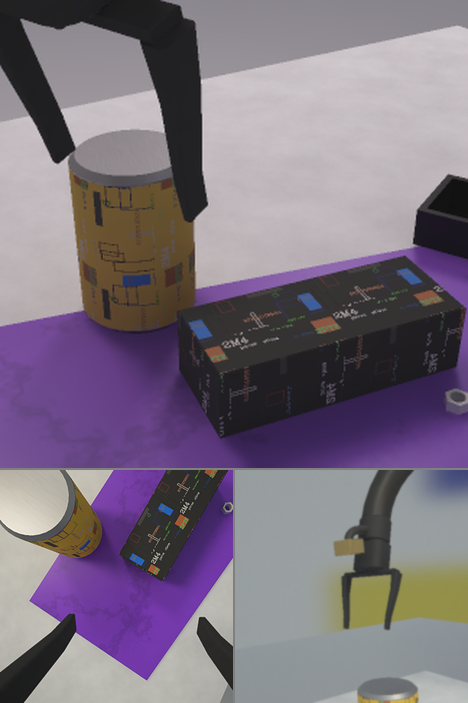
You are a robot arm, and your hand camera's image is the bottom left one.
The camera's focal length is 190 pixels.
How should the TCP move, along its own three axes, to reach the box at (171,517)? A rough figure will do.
Right: 4 centimetres / up: 6 centimetres / forward: 14 centimetres.
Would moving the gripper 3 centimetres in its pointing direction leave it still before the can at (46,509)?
Yes.
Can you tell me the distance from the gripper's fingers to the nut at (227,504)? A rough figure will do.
Around 24 centimetres.
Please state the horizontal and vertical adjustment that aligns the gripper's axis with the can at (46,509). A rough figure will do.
Left: 8 centimetres / up: 7 centimetres.
